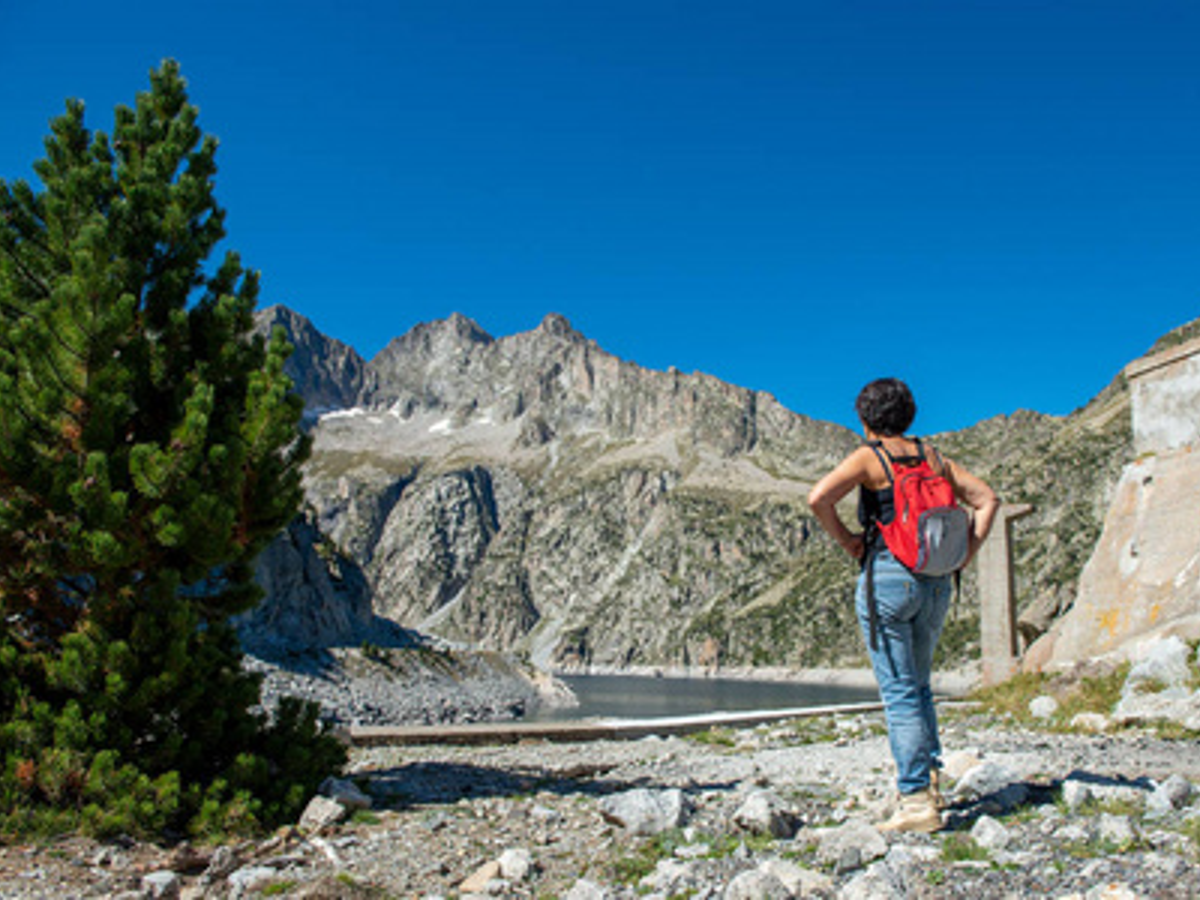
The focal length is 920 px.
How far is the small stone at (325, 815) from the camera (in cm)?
611.7
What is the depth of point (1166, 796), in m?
4.836
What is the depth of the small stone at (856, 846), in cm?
438.3
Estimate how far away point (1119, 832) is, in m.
4.184
